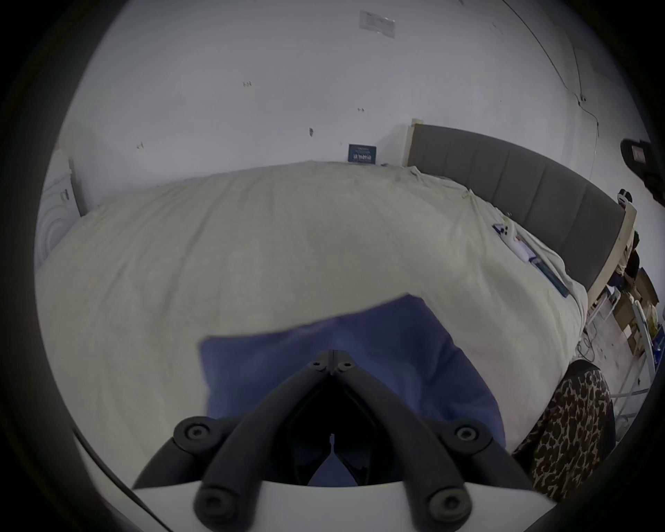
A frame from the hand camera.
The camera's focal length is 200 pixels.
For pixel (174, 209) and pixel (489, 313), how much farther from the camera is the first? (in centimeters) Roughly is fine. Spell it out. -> Eighteen centimetres.
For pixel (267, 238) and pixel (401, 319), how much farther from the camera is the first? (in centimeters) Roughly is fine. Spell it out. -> Eleven centimetres.
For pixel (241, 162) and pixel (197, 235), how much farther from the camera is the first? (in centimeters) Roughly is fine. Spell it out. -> Fifty-six centimetres.
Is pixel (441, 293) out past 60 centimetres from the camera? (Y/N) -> N.
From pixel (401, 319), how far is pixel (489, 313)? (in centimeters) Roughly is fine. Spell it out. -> Sixteen centimetres.
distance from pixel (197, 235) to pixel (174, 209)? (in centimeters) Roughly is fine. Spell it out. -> Twenty-three centimetres.
